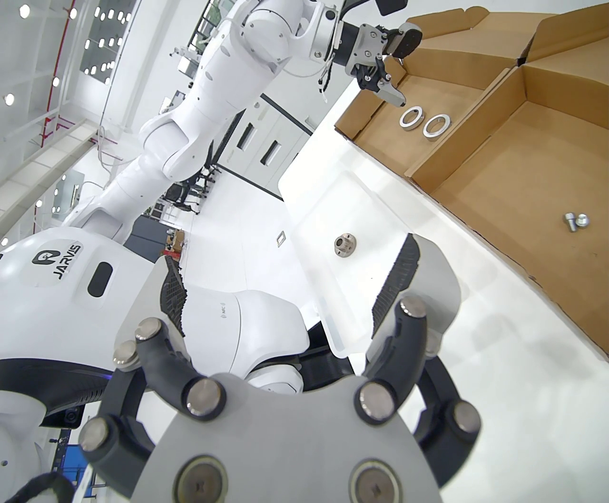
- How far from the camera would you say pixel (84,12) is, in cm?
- 394 cm.
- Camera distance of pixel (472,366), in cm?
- 27 cm.
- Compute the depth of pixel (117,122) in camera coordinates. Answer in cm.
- 548 cm.
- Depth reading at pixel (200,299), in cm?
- 49 cm.
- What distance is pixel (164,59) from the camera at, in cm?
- 486 cm.
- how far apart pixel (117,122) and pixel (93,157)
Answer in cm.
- 104 cm.
